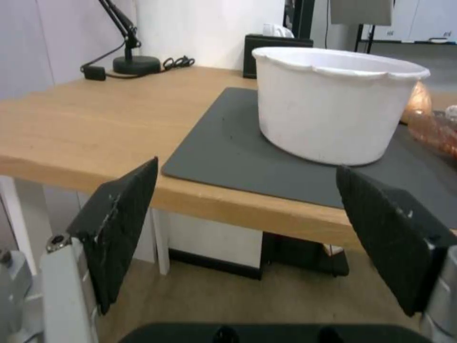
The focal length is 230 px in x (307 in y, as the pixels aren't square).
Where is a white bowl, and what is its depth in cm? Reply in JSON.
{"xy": [332, 105], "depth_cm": 26.8}
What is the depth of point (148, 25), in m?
0.86
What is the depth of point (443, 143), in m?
0.33
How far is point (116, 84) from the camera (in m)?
0.59
